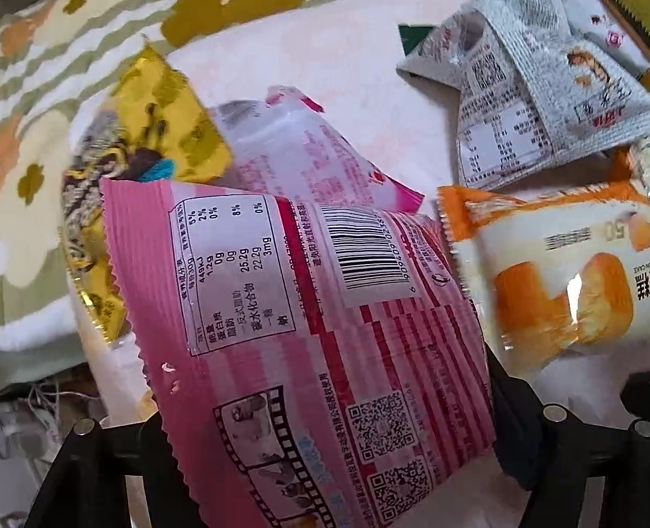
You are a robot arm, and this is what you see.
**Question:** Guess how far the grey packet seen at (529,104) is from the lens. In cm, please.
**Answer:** Roughly 11.5 centimetres.

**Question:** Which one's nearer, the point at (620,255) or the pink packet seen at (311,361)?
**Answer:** I'd say the pink packet seen at (311,361).

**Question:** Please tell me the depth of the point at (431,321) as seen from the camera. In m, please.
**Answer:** Estimated at 0.089 metres.

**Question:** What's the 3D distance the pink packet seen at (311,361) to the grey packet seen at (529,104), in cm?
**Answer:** Just about 13.5 centimetres.

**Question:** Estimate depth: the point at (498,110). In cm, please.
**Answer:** 13.0 centimetres or so.

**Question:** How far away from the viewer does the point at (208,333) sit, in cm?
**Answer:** Its depth is about 7.3 centimetres.

